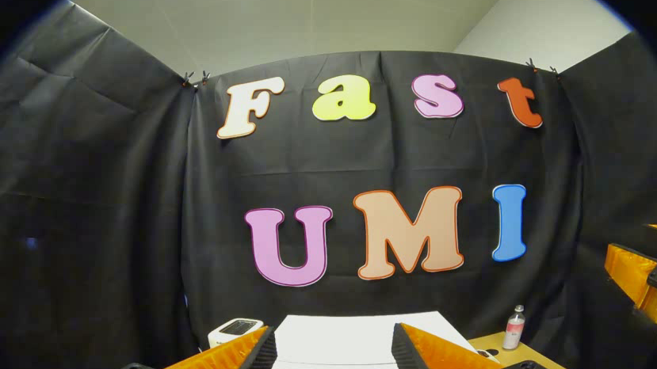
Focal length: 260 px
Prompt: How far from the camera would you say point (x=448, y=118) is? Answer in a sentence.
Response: In camera coordinates, point (x=448, y=118) has a depth of 80.9cm.

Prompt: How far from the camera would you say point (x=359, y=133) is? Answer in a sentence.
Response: In camera coordinates, point (x=359, y=133) has a depth of 84.2cm.

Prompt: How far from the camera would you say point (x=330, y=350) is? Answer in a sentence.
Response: In camera coordinates, point (x=330, y=350) has a depth of 36.5cm.

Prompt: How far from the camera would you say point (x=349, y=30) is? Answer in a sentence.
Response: In camera coordinates, point (x=349, y=30) has a depth of 171.8cm.

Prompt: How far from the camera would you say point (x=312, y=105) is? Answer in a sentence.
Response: In camera coordinates, point (x=312, y=105) has a depth of 89.7cm.

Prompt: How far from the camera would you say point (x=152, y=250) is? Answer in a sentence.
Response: In camera coordinates, point (x=152, y=250) has a depth of 67.8cm.

